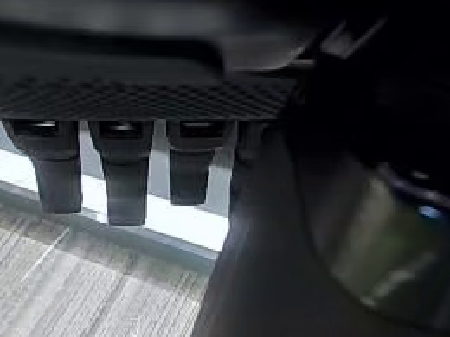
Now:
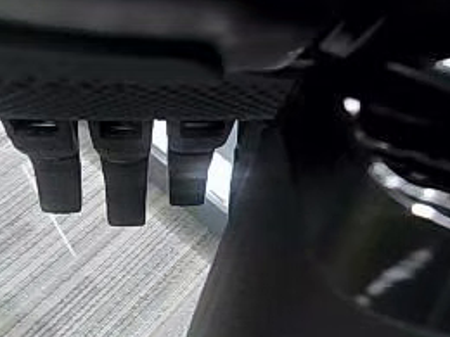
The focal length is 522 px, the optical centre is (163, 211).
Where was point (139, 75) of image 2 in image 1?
on the gripper
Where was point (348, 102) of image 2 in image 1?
moved
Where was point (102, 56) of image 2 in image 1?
on the gripper
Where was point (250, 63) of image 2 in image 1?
on the gripper
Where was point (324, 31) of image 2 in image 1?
on the gripper
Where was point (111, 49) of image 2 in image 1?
on the gripper
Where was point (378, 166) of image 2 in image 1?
on the gripper
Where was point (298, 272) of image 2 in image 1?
on the gripper
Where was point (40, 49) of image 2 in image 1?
on the gripper
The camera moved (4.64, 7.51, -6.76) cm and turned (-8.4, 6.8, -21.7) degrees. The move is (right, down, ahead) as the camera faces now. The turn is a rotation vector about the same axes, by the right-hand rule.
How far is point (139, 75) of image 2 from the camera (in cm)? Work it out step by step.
Match in image 1: it moves with the camera, so can't triangulate
Depth ≈ 6.8 cm
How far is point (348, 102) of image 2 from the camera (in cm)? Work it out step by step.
Match in image 1: it moved, so can't triangulate
Depth ≈ 6.3 cm
